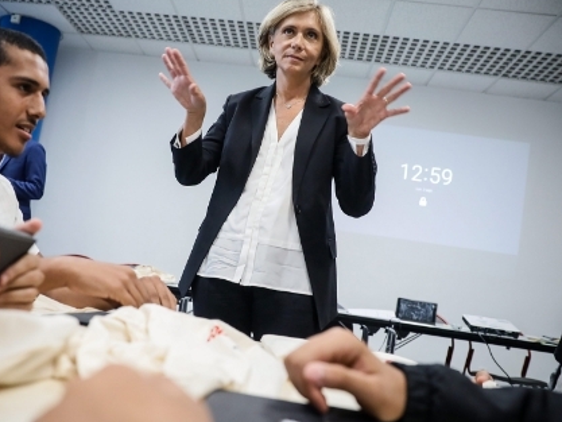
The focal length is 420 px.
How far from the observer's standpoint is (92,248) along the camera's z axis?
450cm

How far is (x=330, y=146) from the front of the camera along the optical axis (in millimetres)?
1587

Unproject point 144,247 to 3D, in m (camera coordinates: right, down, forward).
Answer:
(-1.51, 0.40, 4.55)

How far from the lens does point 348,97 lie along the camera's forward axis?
4.71 m

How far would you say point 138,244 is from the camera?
4.54 metres

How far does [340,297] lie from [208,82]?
2.77 meters

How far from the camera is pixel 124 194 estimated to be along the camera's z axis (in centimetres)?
458

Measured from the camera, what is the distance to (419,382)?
1.98 feet

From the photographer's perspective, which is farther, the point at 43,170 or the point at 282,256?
the point at 43,170

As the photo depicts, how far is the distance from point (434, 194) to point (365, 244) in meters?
0.85

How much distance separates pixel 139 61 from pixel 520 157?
424 centimetres

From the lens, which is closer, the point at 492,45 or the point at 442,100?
the point at 492,45

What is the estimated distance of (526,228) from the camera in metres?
4.65

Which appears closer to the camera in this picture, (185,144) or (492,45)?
(185,144)

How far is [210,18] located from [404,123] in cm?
232

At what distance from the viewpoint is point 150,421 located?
321 mm

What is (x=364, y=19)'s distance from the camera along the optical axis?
363 cm

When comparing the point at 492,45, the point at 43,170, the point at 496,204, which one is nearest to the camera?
the point at 43,170

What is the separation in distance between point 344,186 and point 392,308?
10.7ft

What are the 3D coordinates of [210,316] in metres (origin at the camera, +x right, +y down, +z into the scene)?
(-0.24, 0.36, 1.43)

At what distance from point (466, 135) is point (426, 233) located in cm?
114

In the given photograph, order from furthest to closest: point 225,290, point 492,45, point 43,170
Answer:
point 492,45, point 43,170, point 225,290

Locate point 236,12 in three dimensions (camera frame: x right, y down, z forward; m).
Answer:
(-0.40, -1.75, 3.70)
